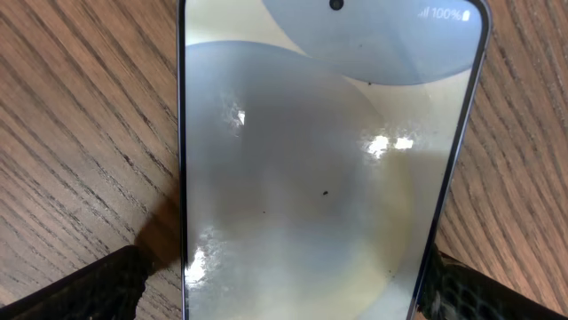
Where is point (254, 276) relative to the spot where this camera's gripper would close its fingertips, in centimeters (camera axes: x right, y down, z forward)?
(-0.9, 0.6, 0.2)

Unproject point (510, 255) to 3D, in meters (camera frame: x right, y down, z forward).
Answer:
(0.079, 0.033, 0.100)

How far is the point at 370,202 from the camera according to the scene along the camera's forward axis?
0.089 m

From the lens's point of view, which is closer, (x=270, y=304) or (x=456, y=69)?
(x=456, y=69)

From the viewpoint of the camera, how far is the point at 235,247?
0.094m

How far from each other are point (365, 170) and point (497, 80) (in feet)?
0.152

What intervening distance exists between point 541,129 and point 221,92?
9.8cm

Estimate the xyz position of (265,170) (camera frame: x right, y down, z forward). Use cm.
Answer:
(-0.6, 0.3, 8.7)

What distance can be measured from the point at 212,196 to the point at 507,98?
9.4cm

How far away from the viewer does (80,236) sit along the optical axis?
0.097 m

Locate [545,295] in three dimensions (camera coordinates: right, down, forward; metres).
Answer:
(0.096, 0.050, 0.105)

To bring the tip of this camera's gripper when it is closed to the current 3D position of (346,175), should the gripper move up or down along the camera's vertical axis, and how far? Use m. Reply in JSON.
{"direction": "up", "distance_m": 0.029}

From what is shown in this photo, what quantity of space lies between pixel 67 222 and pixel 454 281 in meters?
0.121

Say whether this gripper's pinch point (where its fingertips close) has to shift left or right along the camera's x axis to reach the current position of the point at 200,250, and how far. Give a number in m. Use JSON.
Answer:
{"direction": "left", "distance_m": 0.027}

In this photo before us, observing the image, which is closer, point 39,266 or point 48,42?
point 48,42

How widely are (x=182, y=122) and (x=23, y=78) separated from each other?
1.86 inches

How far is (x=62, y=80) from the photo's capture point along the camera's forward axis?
83 millimetres

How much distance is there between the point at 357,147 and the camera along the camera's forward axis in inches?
3.31

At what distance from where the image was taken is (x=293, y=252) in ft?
0.309

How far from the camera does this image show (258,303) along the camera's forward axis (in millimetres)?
100

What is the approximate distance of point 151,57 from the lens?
81 millimetres

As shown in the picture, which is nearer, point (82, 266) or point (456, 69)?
point (456, 69)

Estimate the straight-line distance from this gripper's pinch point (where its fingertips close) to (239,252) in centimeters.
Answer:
1.5

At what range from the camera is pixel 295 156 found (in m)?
0.085

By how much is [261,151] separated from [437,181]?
5.4cm
